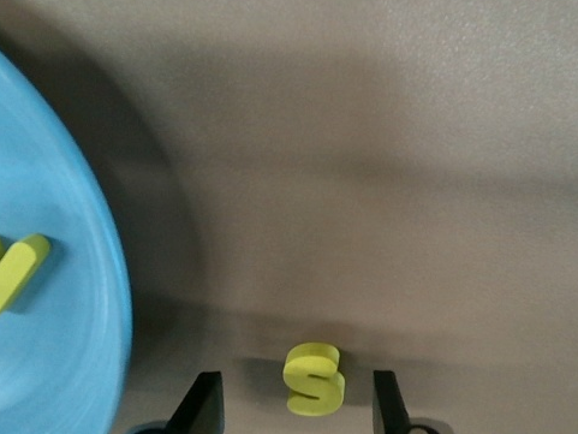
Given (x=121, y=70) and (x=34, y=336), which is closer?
(x=121, y=70)

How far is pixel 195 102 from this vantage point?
5.48 inches

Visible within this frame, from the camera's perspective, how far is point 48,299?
0.529 feet

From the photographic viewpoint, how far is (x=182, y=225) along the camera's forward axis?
0.151 m

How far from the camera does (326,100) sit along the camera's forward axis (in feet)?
0.440

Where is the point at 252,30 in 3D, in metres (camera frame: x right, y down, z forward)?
(-0.010, -0.052, 0.131)

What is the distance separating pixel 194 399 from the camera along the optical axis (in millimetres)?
141

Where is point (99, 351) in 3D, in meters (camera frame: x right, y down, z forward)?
(-0.062, 0.044, 0.159)

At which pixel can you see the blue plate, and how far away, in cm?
(23, 333), 16.7 cm

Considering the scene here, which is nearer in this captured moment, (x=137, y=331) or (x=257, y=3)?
(x=257, y=3)

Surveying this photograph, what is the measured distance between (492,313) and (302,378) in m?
0.066

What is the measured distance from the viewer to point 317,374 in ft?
0.502

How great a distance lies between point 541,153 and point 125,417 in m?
0.171

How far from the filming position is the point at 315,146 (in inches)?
5.45

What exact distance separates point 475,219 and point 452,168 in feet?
0.058

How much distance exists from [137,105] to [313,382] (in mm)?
103

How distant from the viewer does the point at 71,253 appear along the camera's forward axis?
0.507ft

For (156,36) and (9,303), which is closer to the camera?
(156,36)
